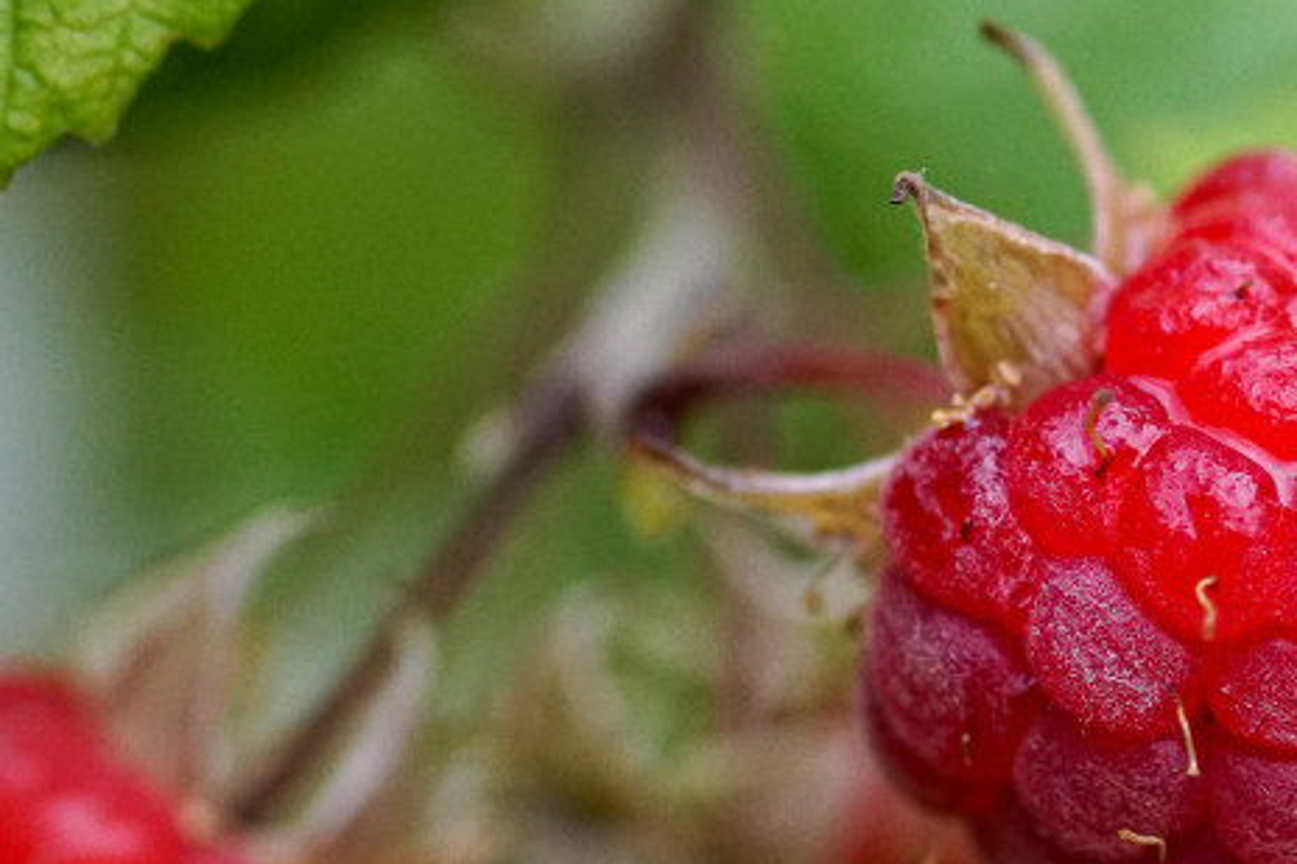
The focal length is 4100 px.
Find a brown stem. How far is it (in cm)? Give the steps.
Pixel: (423, 594)
Edge pixels: (244, 823), (580, 387)
Span in pixels = sqrt((580 - 244)**2 + (823 - 387)**2) = 550 px
Actual span ~ 1.5 cm
Distance = focal length * actual span / span in pixels = 4100 * 1.5 / 550 = 11.2 cm
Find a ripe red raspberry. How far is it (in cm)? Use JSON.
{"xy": [1273, 594], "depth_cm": 9.0}
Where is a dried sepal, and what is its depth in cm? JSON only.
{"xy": [185, 652], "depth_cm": 11.0}
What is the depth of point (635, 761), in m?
0.116
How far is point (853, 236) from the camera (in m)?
0.135
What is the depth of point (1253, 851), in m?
0.091
